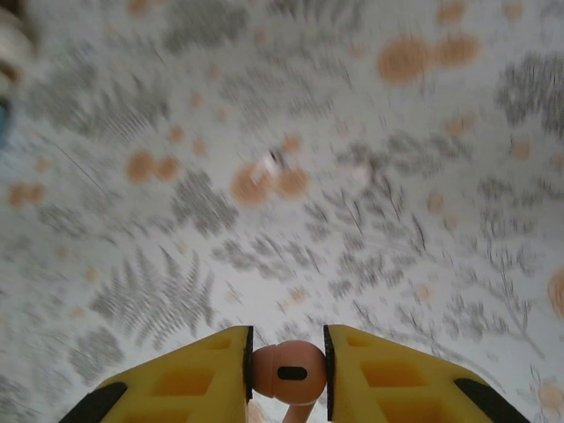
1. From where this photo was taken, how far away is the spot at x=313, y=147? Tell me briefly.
Roughly 31.0 centimetres.
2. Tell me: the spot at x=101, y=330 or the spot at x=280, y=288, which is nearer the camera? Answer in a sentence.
The spot at x=280, y=288 is in front.
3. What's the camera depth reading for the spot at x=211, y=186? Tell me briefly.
34.3 centimetres.
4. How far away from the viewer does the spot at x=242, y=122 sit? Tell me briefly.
Approximately 34.5 centimetres.
